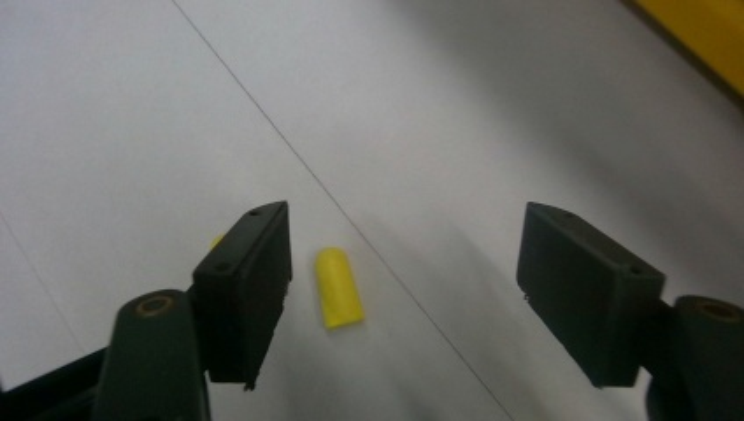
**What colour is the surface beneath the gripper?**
Pale grey or off-white

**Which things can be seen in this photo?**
There are two gripper jaws, a small rounded cylinder-like object, a bit of something partly hidden behind the left jaw, part of an object in the top right corner, and a surface with thin lines.

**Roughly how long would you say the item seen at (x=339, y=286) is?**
25 millimeters

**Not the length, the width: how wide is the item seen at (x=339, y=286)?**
11 millimeters

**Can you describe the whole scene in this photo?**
Two dark gripper jaws reach in from the lower left and lower right over a pale surface crossed by thin dark lines. A small yellow cylinder-like object with a rounded end lies between them, and a bit of something yellow peeks out from behind the left jaw. Part of another yellow object shows in the top right corner.

